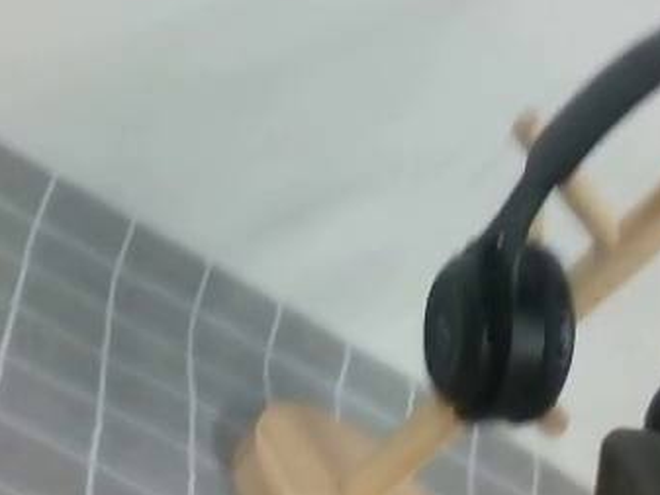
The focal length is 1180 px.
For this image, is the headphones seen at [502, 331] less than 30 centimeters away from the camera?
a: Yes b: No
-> b
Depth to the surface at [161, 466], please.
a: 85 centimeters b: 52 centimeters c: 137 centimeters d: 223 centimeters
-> b
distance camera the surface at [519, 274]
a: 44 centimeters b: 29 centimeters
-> a
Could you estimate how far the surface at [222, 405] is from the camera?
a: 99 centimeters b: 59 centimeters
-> b
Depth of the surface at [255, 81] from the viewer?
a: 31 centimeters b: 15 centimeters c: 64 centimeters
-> c
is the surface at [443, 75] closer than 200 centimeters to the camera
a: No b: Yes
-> b
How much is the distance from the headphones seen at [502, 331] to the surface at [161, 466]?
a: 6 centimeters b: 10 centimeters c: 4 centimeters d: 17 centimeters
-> d
